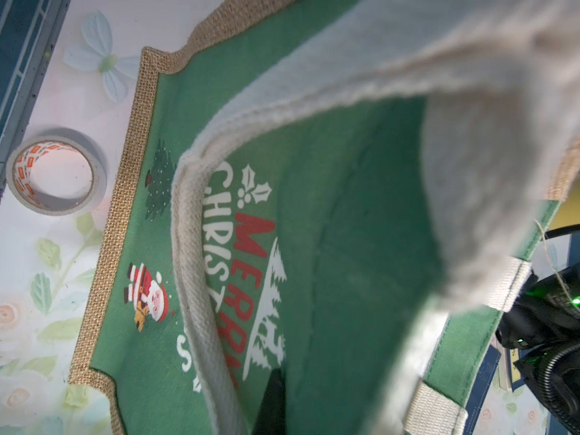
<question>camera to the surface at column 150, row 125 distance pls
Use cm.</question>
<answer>It's roughly 26.0 cm from the lens.</answer>
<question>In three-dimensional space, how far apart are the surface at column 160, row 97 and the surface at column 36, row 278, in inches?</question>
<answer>The distance is about 10.4 in.</answer>
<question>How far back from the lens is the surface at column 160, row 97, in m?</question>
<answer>Approximately 0.256 m.</answer>
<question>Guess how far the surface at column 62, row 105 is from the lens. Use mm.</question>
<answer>320 mm.</answer>
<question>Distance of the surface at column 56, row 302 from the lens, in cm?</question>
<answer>About 30.2 cm from the camera.</answer>
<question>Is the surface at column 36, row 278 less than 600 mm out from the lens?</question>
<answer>yes</answer>
